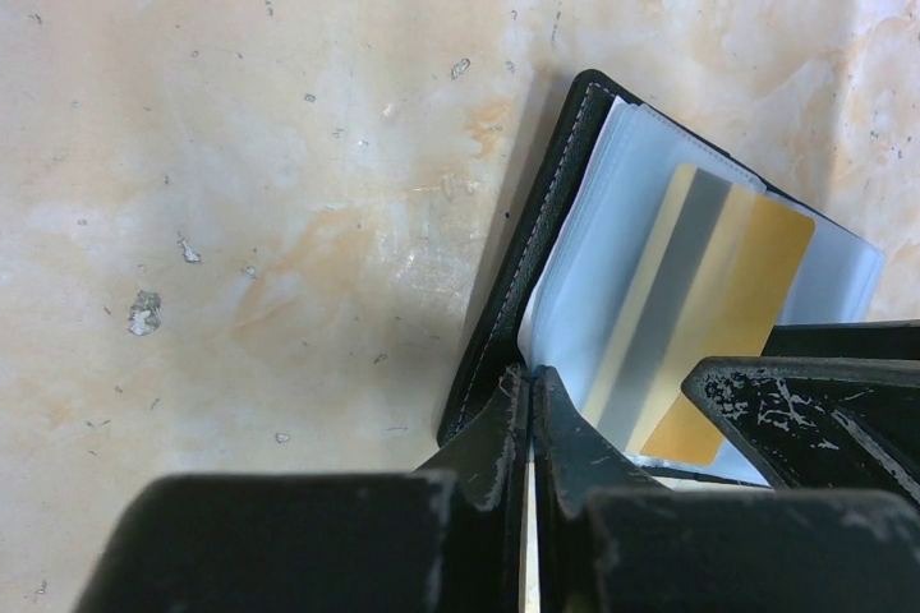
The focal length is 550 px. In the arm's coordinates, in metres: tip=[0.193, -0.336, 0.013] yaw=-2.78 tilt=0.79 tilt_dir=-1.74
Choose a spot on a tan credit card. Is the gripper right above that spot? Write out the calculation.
Tan credit card: pixel (726, 245)
Going straight down, the gripper lands at: (519, 370)
Gap right in the image ≈ 0.058 m
Gap up in the image ≈ 0.035 m
Image right, in the arm's axes = (cos(yaw), sin(yaw)) = (cos(-2.78), sin(-2.78)) = (-0.935, -0.354)
Image up, in the arm's axes = (-sin(yaw), cos(yaw)) = (0.354, -0.935)
Move = gap right × image right + gap up × image up = 0.058 × (-0.935, -0.354) + 0.035 × (0.354, -0.935) = (-0.042, -0.053) m
New position = tip + move = (0.193, -0.336) + (-0.042, -0.053) = (0.151, -0.389) m
Length of the move = √((-0.042)² + (-0.053)²) = 0.068 m
Lined up (within 0.02 m)? 0.068 ≥ 0.02, so no
